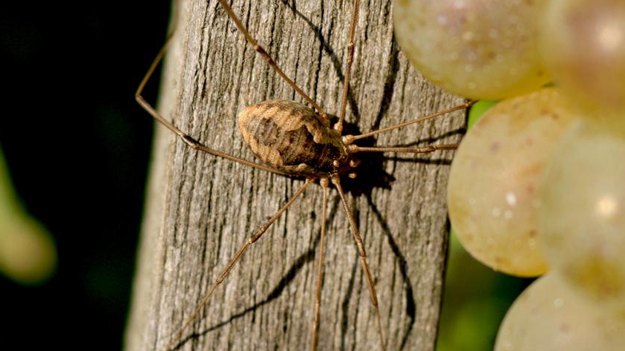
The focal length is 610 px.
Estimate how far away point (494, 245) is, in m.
0.057
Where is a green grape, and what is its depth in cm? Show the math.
Position in the image: (601, 218)
Edge pixels: (585, 122), (619, 310)
Size in pixels = √((619 - 585)² + (310 - 122)²) = 191 px
Real size ≈ 1.5 cm
Distance from the camera = focal length · real size / size in pixels = 610 · 1.5 / 191 = 4.8 cm
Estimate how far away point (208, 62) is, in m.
0.070
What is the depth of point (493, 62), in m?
0.054
